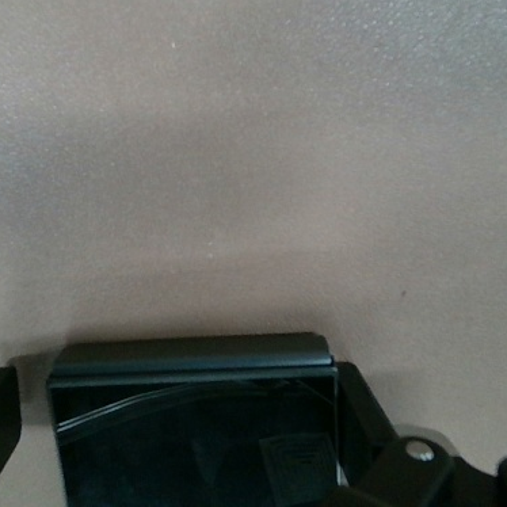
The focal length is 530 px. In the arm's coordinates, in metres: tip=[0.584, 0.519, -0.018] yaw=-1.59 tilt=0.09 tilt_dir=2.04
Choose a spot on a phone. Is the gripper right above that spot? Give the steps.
Phone: pixel (193, 426)
Going straight down, the gripper lands at: (173, 374)
Gap right in the image ≈ 0.010 m
Gap up in the image ≈ 0.007 m (as if seen from straight overhead; perspective puts the point's pixel below the landing spot)
Image right, in the arm's axes = (cos(yaw), sin(yaw)) = (cos(-1.59), sin(-1.59)) = (-0.019, -1.000)
Image up, in the arm's axes = (-sin(yaw), cos(yaw)) = (1.000, -0.019)
Move = gap right × image right + gap up × image up = 0.010 × (-0.019, -1.000) + 0.007 × (1.000, -0.019) = (0.007, -0.010) m
New position = tip + move = (0.584, 0.519) + (0.007, -0.010) = (0.591, 0.509) m
Length of the move = √(0.007² + (-0.010)²) = 0.012 m
Lined up (within 0.02 m)? 0.012 < 0.02, so yes
